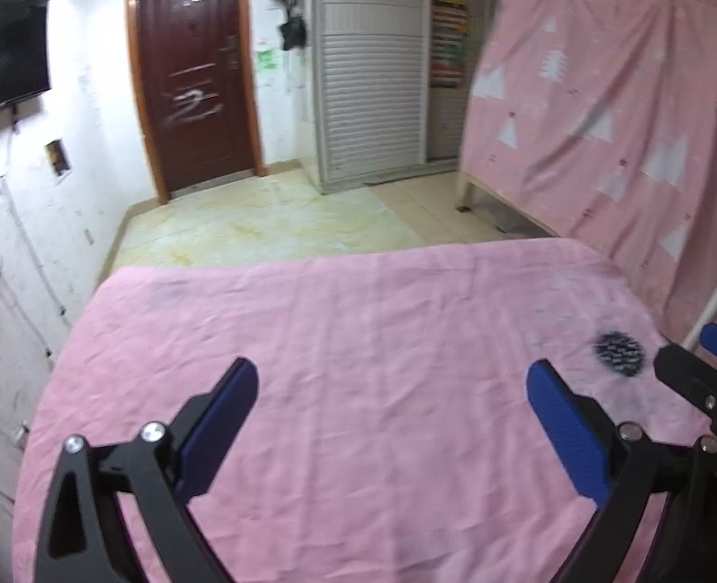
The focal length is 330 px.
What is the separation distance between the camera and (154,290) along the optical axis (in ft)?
0.951

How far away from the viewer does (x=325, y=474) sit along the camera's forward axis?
16.7 centimetres

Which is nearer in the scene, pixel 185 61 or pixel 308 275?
pixel 308 275

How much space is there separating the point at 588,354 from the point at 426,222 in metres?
1.656

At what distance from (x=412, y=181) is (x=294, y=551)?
231.4 centimetres

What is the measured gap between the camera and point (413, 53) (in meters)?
1.665

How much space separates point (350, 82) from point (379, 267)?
1.831m

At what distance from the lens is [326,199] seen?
2040 mm

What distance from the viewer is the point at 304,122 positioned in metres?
1.965

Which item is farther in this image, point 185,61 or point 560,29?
point 185,61

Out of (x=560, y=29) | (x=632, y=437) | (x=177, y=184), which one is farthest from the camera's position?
(x=177, y=184)

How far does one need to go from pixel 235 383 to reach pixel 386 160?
222.6cm

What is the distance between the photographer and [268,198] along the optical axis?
2104mm

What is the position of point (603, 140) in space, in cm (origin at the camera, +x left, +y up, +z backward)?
(-95.3, 59.1, -93.2)

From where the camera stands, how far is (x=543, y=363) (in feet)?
0.320

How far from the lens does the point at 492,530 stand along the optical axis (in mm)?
132

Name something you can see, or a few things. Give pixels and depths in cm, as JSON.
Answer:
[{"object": "pink-clothed table", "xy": [365, 311], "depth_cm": 26.1}, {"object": "brown door", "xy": [194, 65], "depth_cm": 170.6}]

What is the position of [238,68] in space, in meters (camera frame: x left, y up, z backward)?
(0.904, 1.554, -1.847)
